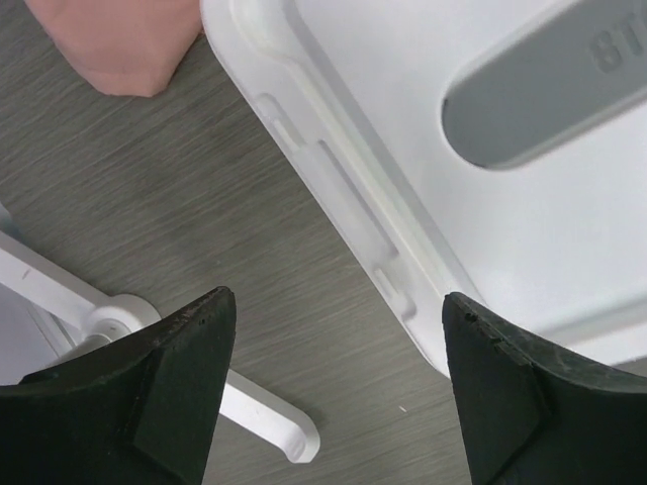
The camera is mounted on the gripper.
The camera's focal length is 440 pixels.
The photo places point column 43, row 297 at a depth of 14 inches.
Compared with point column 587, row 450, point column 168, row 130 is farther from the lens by 11 inches.
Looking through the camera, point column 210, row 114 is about 13 inches away.
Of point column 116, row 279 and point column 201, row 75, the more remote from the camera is point column 116, row 279.
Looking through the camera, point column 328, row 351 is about 14 inches away.
